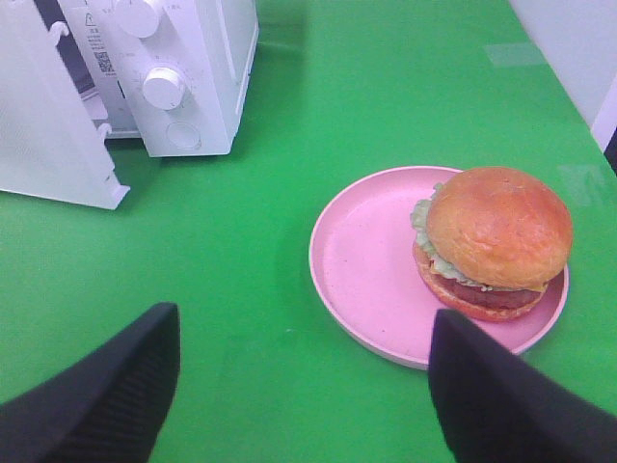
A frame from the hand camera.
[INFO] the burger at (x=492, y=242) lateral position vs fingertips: right 131 millimetres
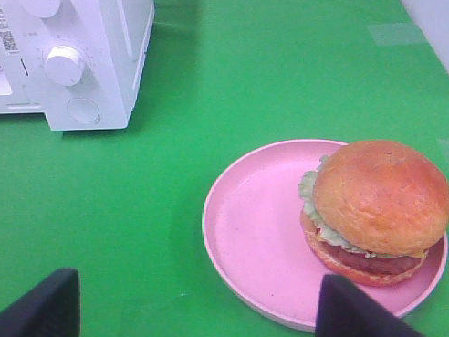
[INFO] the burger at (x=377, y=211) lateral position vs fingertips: right 132 millimetres
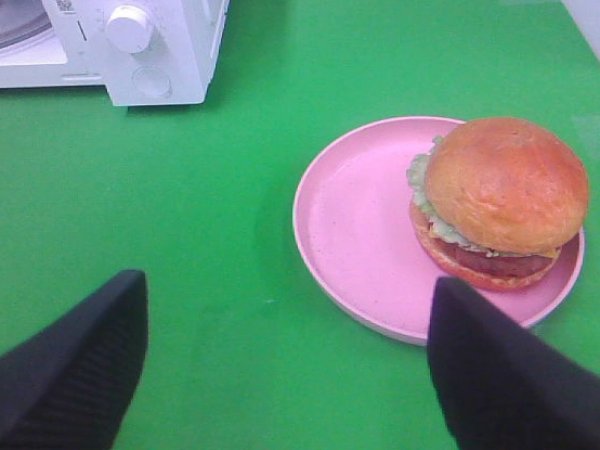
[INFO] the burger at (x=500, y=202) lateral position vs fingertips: right 132 millimetres
